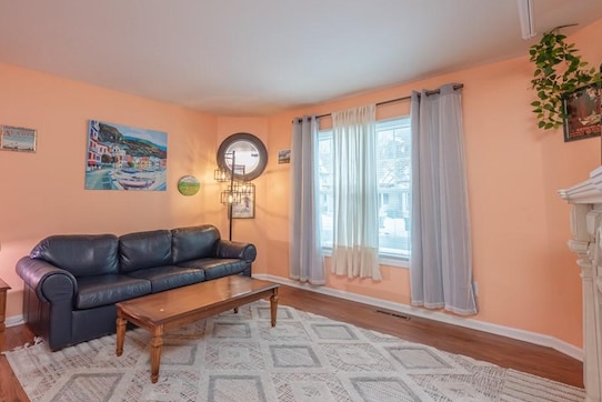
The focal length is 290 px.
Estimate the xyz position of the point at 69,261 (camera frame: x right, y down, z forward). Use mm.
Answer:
(-2187, 581, 2844)

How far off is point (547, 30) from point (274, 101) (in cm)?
278

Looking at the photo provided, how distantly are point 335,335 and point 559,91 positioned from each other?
2.68 meters

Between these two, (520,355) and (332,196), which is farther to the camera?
(332,196)

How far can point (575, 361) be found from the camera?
2.06 meters

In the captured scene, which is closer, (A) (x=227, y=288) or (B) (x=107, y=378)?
(B) (x=107, y=378)

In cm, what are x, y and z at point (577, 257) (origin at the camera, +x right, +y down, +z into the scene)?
(220, 45, 222)

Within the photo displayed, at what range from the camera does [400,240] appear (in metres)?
3.30

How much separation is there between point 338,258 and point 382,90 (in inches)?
81.9

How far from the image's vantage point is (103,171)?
11.5 ft

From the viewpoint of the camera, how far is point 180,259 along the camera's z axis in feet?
11.9

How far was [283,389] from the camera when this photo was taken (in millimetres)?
1804

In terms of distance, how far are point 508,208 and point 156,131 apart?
4.11 metres

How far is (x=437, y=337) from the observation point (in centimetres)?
251

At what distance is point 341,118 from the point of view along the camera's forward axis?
3.67 meters

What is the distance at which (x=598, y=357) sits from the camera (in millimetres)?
1402

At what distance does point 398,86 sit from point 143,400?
354 centimetres

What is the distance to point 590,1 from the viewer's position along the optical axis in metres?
1.90

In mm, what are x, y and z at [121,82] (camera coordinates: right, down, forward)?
(-1966, -1294, 3350)

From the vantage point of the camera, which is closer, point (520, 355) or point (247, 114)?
point (520, 355)

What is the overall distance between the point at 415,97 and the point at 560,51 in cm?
115

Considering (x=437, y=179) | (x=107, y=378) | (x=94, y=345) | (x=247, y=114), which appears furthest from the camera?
(x=247, y=114)

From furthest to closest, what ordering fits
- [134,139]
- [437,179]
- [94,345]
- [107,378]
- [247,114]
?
[247,114]
[134,139]
[437,179]
[94,345]
[107,378]
